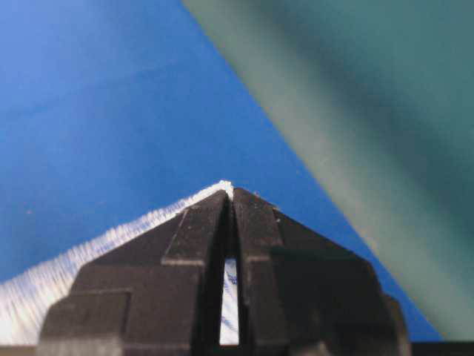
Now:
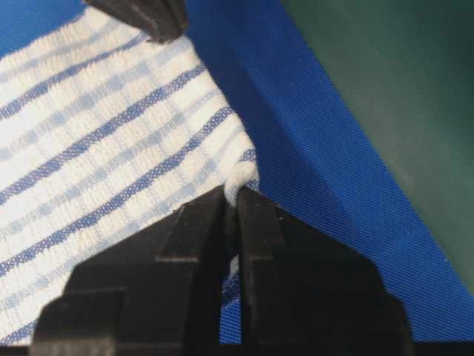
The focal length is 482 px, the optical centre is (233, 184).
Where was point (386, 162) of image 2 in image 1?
[365, 234]
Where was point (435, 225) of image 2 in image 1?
[402, 275]
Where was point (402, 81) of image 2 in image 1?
[371, 180]
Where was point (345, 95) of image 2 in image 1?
[334, 192]
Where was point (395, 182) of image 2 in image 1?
[372, 247]
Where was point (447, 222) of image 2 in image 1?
[410, 273]
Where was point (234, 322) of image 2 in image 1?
hidden
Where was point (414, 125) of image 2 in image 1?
[381, 209]
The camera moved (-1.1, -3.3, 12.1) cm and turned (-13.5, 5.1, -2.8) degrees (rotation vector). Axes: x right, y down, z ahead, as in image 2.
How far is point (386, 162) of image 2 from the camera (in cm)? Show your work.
Same point in image 1: (365, 234)
Lens distortion: small
With the camera's turn undone = (365, 234) rotated by (13.5, -5.1, 2.8) degrees = (320, 125)
Parallax in x = 320 - 386 = -66 px
Pixels from centre = 320 - 233 = 87 px
Depth = (focal length × move right - pixels from centre × move ahead) / parallax = (482 × (-1.1) - 87 × 12.1) / (-66) = (-530.2 - 1052.7) / (-66) = -1582.9 / (-66) = 24.0 cm
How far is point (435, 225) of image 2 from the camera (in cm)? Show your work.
Same point in image 1: (402, 275)
Lens distortion: small
With the camera's turn undone = (402, 275) rotated by (13.5, -5.1, 2.8) degrees = (351, 166)
Parallax in x = 351 - 435 = -84 px
Pixels from centre = 351 - 233 = 118 px
Depth = (focal length × move right - pixels from centre × move ahead) / parallax = (482 × (-1.1) - 118 × 12.1) / (-84) = (-530.2 - 1427.8) / (-84) = -1958 / (-84) = 23.3 cm
